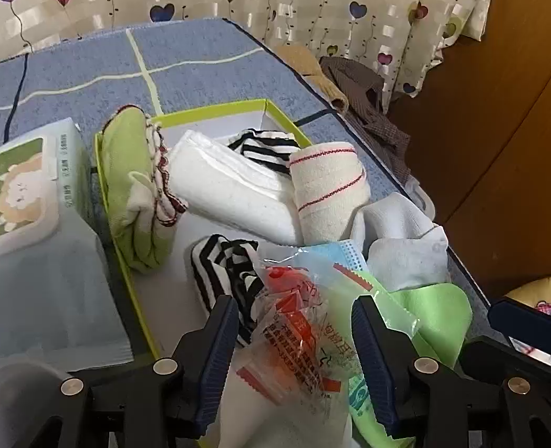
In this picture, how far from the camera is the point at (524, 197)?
27.2 inches
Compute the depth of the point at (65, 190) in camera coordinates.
5.3 inches
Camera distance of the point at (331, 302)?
5.2 inches
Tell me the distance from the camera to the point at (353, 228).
6.7 inches
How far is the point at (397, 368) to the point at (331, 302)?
2.3 inches
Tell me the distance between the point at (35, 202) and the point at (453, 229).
42.7 inches
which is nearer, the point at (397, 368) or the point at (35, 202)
The point at (397, 368)
